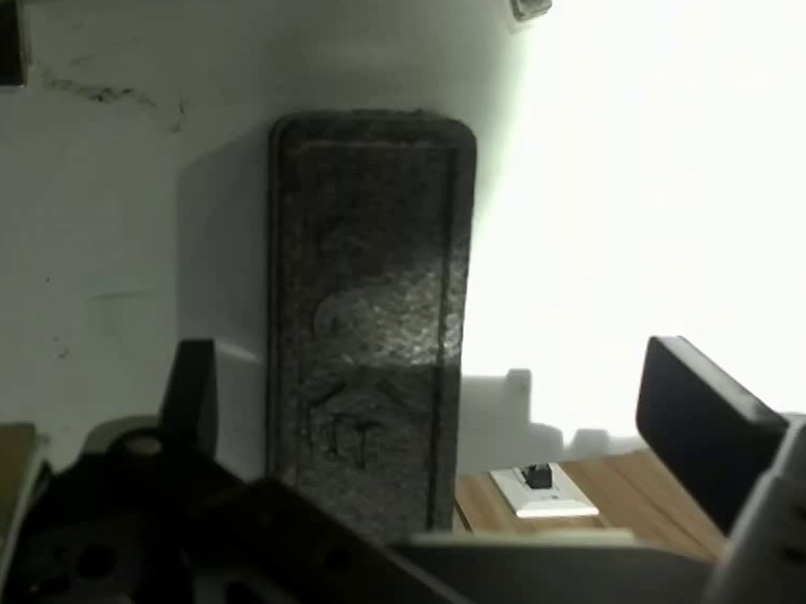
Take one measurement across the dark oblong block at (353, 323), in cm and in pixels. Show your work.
True size ≈ 5.6 cm
Endpoints: (267, 319), (461, 329)
Size in pixels = √((461 − 267)² + (329 − 319)²) = 194 px
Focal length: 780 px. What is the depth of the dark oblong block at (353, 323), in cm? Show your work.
Depth = focal length × true size / size in pixels = 780 × 5.6 / 194 = 22.5 cm
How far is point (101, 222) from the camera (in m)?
0.227
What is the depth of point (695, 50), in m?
0.216
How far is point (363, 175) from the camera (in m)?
0.213
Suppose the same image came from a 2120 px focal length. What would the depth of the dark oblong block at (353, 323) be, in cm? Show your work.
Depth = focal length × true size / size in pixels = 2120 × 5.6 / 194 = 61.2 cm
